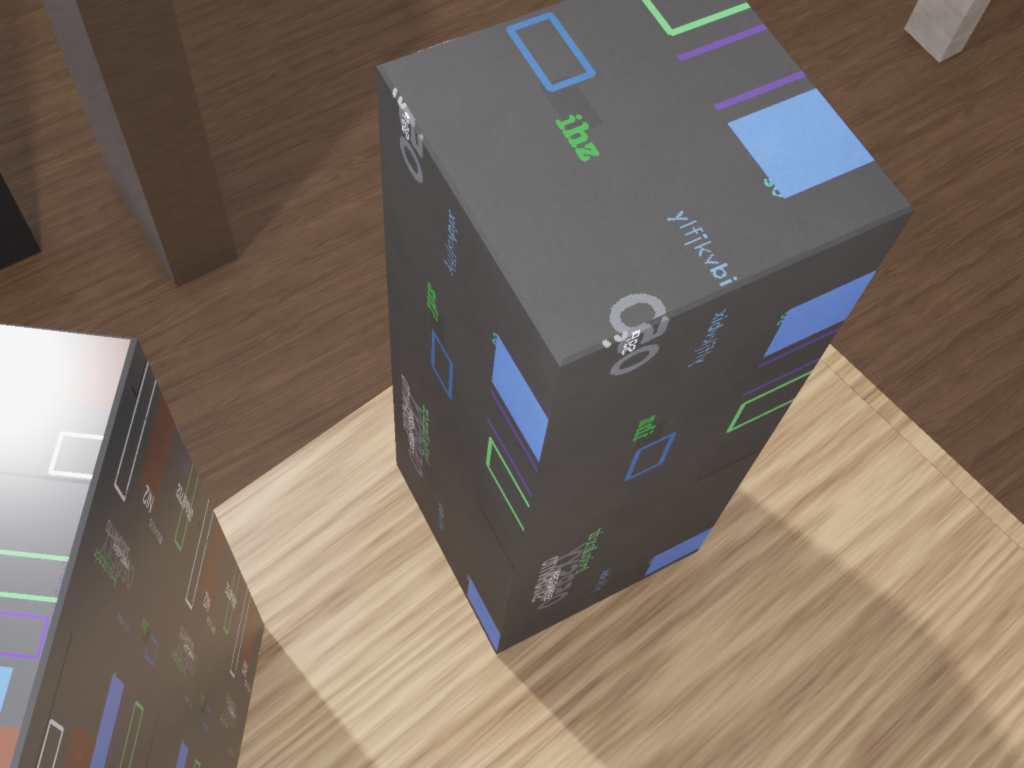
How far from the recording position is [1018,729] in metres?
0.353

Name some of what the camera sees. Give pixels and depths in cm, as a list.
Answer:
- box [607, 284]: 19.4 cm

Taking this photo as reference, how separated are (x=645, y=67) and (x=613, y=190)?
30 mm

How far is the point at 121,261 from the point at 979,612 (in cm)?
174.2

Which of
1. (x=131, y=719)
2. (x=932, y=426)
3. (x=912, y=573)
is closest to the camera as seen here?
(x=131, y=719)

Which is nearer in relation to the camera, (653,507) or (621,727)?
(653,507)

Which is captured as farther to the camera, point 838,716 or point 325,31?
point 325,31

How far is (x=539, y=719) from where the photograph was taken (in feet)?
1.130

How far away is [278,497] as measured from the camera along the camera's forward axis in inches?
14.61

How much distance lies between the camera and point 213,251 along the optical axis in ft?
6.098

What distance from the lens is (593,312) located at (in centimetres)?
19.1

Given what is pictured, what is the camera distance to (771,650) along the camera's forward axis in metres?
0.359

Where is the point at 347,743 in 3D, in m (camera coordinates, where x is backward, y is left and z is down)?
(-0.338, 0.048, 0.105)

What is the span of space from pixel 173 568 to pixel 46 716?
0.065 meters

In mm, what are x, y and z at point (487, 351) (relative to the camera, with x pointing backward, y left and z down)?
(-223, 5, -6)

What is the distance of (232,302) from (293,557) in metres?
1.572

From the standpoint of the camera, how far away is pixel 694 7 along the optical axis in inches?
8.87

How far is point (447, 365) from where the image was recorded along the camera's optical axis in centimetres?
25.8
